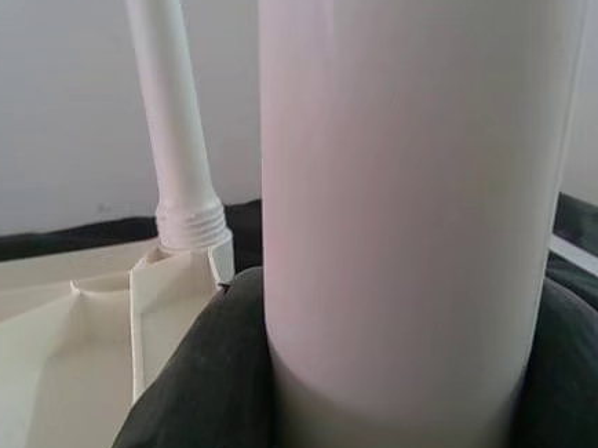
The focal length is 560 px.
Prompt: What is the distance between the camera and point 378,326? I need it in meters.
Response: 0.060 metres.

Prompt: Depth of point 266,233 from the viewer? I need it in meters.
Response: 0.068 metres.

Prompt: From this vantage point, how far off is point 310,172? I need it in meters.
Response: 0.061 metres.

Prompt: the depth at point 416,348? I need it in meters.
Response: 0.059 metres.

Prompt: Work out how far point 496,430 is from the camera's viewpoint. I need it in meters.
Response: 0.066 metres.

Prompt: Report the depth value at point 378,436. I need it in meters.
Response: 0.063 metres.

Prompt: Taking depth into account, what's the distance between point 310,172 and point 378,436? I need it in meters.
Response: 0.031 metres.

